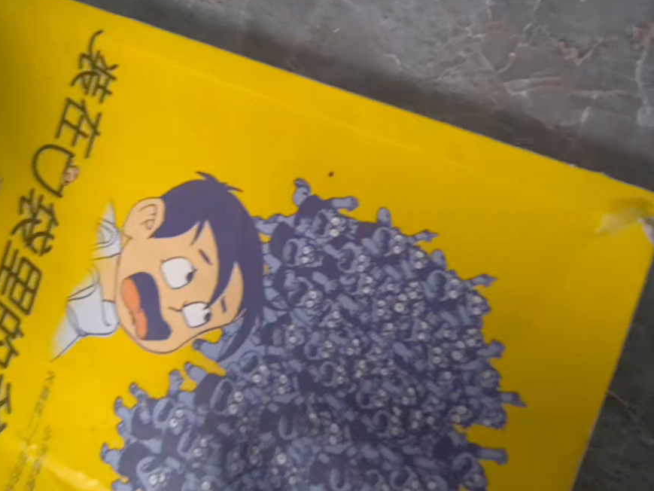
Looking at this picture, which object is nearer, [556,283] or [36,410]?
[556,283]

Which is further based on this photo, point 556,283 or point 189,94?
point 189,94

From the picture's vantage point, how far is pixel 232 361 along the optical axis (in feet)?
0.410

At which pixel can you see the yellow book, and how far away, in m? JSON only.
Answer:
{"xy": [243, 150], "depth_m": 0.133}

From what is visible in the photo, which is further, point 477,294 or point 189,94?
point 189,94

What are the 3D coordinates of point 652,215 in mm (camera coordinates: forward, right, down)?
(107, 69, -6)

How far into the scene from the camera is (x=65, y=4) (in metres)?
0.155

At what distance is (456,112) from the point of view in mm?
143

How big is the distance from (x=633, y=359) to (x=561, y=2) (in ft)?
0.296

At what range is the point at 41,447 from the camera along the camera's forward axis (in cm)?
12.9

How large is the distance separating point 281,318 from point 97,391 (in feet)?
0.171

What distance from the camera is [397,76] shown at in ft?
0.486

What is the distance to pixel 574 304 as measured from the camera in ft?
0.357

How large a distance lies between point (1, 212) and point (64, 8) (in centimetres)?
6.0

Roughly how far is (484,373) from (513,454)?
0.017 m

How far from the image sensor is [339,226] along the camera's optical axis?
0.407ft

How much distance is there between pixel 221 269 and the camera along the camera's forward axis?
12.9cm

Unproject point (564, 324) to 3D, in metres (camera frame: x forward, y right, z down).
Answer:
(0.109, 0.051, 0.016)
